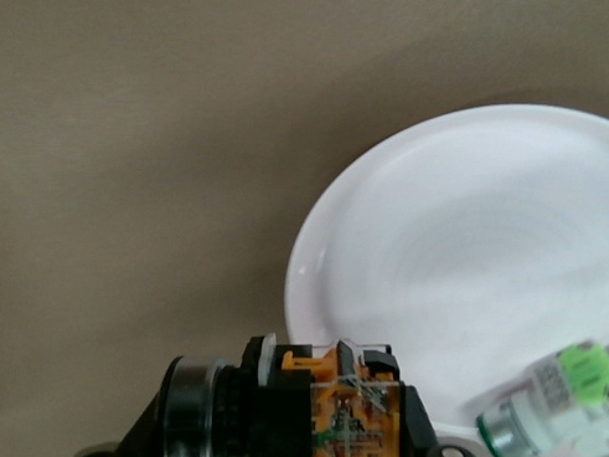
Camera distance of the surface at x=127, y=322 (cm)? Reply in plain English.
In this image, the depth of the surface at x=127, y=322 is roughly 27.5 centimeters.

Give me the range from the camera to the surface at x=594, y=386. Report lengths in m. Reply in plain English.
Along the camera's viewing axis, the surface at x=594, y=386 is 0.201 meters out.

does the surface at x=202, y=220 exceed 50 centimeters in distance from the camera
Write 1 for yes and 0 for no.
0

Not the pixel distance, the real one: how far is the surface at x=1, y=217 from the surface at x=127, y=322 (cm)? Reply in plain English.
The real-world distance between the surface at x=1, y=217 and the surface at x=127, y=322 is approximately 8.8 centimeters.

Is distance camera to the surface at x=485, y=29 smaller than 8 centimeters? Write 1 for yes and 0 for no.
0

